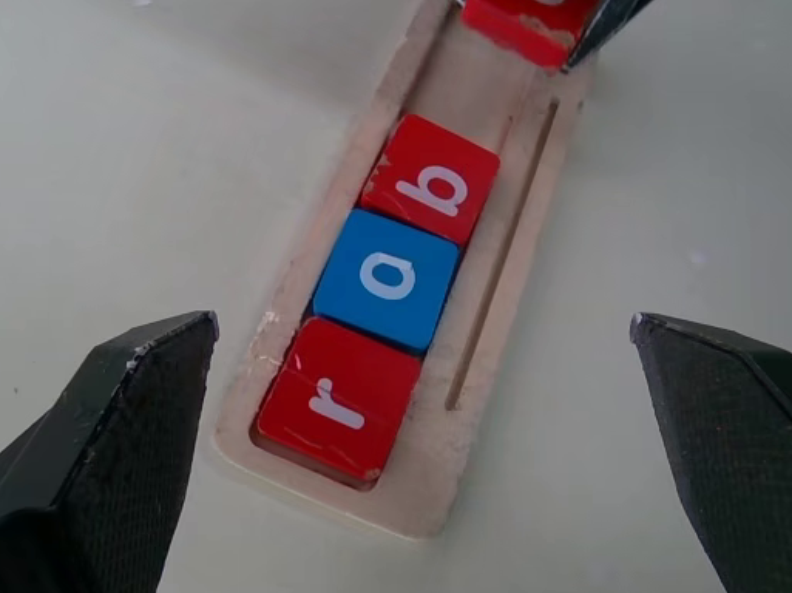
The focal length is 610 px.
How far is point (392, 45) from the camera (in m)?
0.192
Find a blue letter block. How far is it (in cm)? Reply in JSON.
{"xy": [386, 280], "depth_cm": 15.2}
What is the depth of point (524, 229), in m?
0.169
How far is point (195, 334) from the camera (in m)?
0.095
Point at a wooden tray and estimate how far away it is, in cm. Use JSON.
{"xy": [448, 74], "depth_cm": 18.9}
